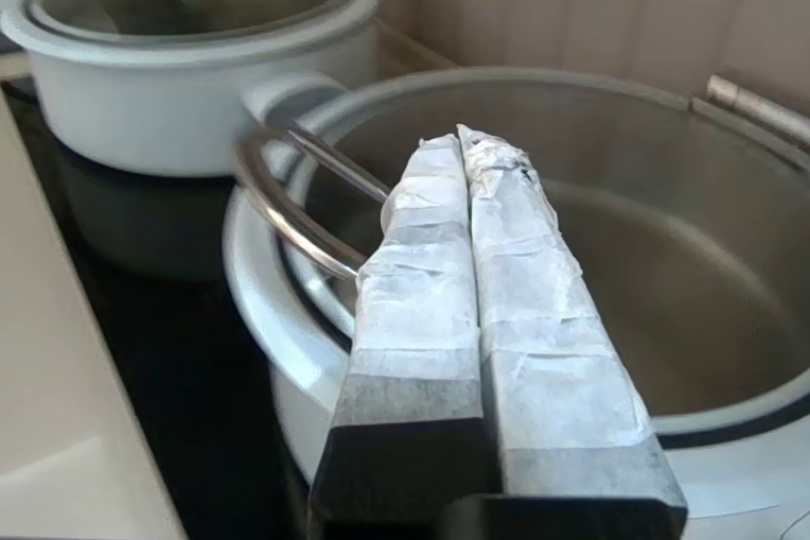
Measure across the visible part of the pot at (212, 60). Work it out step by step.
Real size ≈ 29.1 cm
Opposite edges: (35, 80), (375, 42)
Apparent size = √((375 − 35)² + (80 − 42)²) = 342 px
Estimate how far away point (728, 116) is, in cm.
45.1
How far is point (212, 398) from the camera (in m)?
0.383
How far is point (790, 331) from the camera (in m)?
0.377
